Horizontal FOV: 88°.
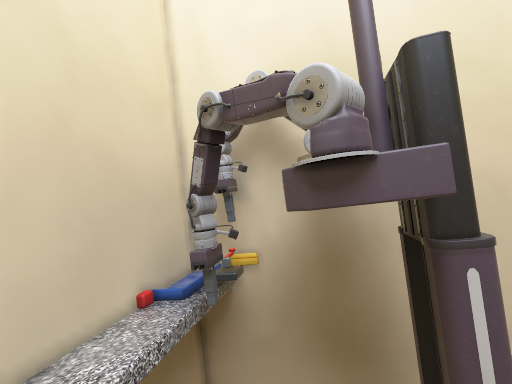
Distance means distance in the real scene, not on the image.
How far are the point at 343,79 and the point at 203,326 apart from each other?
3.408 ft

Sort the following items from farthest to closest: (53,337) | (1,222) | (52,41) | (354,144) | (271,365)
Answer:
(271,365) > (52,41) > (53,337) > (1,222) > (354,144)

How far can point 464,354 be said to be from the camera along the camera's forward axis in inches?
18.29

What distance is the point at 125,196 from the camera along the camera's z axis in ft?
2.49

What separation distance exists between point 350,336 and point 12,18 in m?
1.25

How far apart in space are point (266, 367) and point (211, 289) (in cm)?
53.3

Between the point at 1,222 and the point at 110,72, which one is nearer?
the point at 1,222

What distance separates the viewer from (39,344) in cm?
49.2

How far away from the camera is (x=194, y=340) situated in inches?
40.24

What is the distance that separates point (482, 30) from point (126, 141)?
1177 mm

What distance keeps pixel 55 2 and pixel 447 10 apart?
3.744ft

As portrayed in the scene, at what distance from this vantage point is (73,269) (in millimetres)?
576

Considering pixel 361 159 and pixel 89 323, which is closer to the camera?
pixel 361 159

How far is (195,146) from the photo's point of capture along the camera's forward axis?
0.69 meters

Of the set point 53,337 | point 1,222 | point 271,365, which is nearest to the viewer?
point 1,222

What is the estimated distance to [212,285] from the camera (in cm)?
70.6

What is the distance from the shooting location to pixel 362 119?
1.344ft

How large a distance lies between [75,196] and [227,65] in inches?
29.34

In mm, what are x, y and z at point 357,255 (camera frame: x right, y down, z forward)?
(359, 225, 934)

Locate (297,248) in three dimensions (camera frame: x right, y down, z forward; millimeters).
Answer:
(155, 210, 983)

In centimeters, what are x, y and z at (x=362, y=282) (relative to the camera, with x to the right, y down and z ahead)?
(37.5, 31.9, 93.0)

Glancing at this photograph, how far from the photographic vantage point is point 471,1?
2.811ft

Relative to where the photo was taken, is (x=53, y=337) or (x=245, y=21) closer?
(x=53, y=337)
